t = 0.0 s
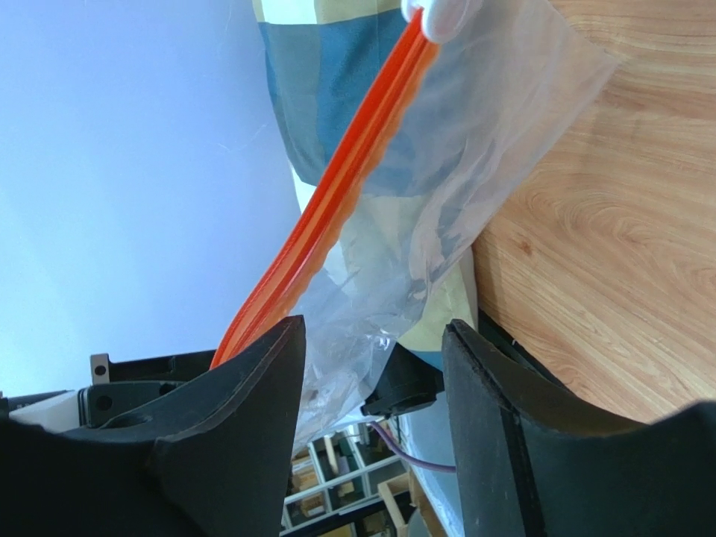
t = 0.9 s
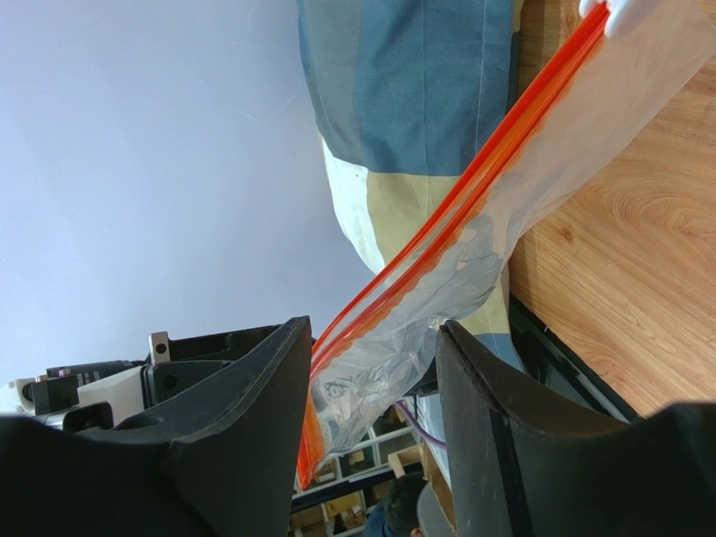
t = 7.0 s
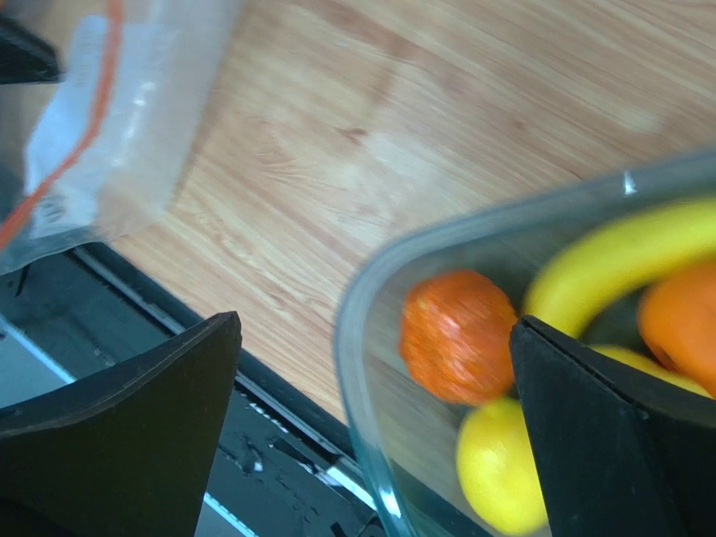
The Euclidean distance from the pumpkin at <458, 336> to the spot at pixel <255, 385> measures 223 millimetres.
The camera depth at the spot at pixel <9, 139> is 465 millimetres.
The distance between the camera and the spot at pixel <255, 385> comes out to 421 millimetres.
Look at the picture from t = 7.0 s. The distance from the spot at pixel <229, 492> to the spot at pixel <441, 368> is 284 millimetres.
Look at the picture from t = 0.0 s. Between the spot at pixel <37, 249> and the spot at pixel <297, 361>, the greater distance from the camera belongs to the spot at pixel <37, 249>.
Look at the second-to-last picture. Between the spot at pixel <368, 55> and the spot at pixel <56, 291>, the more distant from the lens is the spot at pixel <56, 291>.
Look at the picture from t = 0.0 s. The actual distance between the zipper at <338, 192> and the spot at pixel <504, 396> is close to 70 millimetres.
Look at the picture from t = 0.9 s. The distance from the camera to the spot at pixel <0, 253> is 691 millimetres.
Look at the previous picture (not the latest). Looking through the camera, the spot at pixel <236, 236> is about 775 millimetres away.
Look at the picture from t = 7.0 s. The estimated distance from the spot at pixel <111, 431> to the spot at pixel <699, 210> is 272 millimetres.
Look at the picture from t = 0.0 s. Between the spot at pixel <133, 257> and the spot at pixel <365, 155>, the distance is 703 millimetres.
